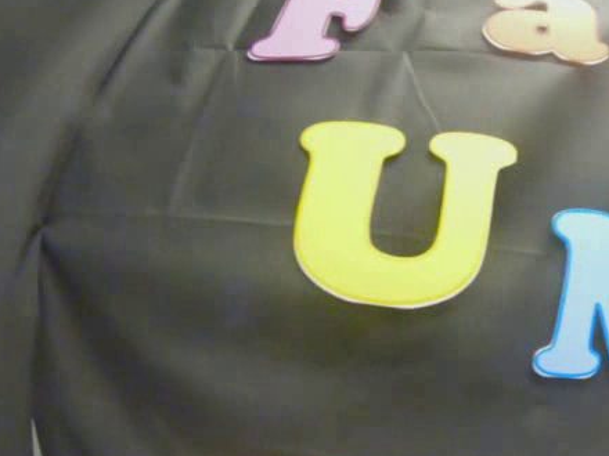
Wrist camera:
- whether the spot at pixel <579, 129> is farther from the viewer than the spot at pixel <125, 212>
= Nope.
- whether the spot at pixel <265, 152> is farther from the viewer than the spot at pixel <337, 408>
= Yep.
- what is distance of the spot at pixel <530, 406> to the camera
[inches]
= 22.5
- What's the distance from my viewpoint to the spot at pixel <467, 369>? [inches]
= 24.0
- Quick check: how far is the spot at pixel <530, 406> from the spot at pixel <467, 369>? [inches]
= 5.1
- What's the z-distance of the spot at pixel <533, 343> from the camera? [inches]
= 23.5
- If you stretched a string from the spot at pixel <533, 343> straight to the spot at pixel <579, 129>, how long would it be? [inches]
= 17.4
